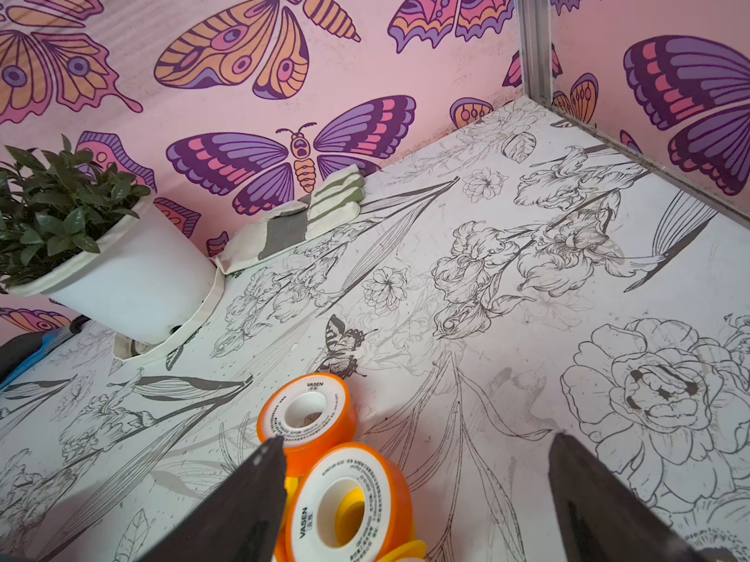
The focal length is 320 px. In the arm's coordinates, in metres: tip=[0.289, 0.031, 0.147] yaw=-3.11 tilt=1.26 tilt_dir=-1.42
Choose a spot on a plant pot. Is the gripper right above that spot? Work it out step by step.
Plant pot: pixel (136, 287)
Going straight down, the gripper lands at: (500, 531)
Gap right in the image ≈ -0.371 m
Gap up in the image ≈ 0.217 m
Image right, in the arm's axes = (cos(yaw), sin(yaw)) = (cos(-3.11), sin(-3.11)) = (-1.000, -0.032)
Image up, in the arm's axes = (-sin(yaw), cos(yaw)) = (0.032, -1.000)
Move = gap right × image right + gap up × image up = -0.371 × (-1.000, -0.032) + 0.217 × (0.032, -1.000) = (0.378, -0.205) m
Target = tip + move = (0.289, 0.031) + (0.378, -0.205) = (0.667, -0.174) m
Distance to move = √(0.378² + (-0.205)²) = 0.430 m
Lined up (within 0.02 m)? 0.430 ≥ 0.02, so no
